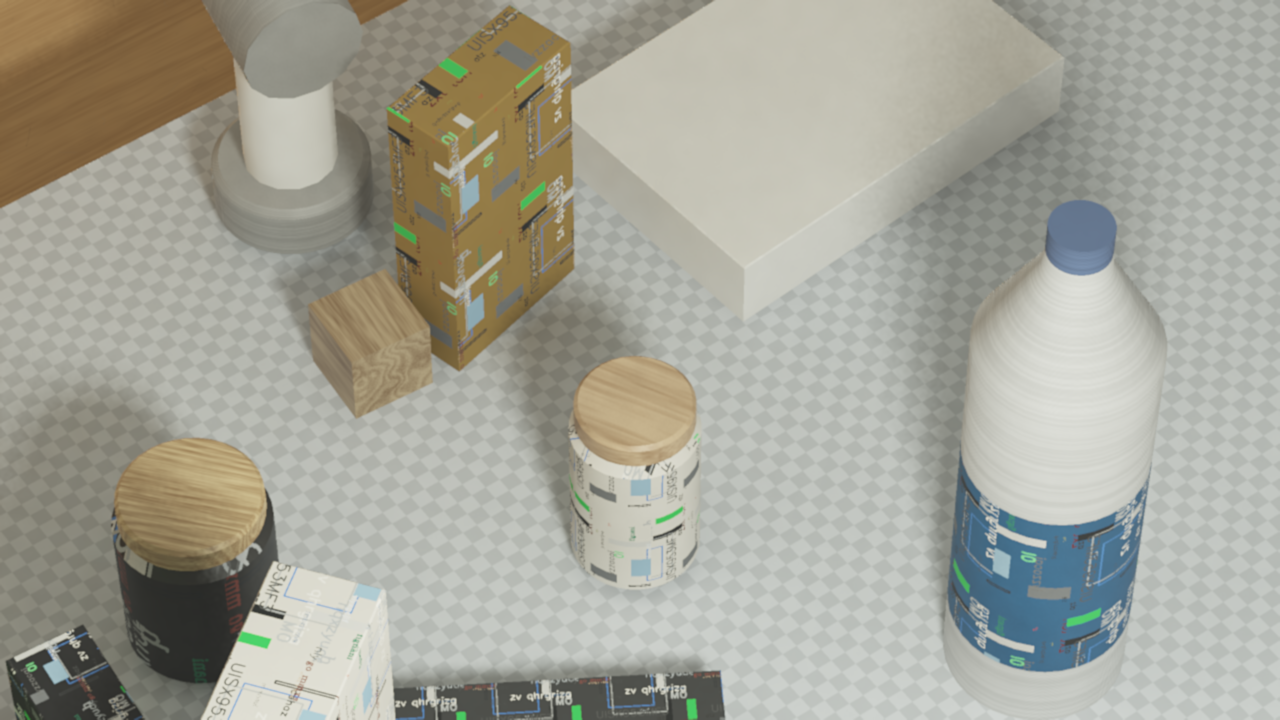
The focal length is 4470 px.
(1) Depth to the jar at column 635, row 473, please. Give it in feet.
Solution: ~7.0 ft.
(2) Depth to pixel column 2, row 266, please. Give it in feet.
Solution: ~7.6 ft.
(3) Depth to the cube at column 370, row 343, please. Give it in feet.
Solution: ~7.3 ft.
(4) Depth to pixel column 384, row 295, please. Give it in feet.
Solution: ~7.4 ft.
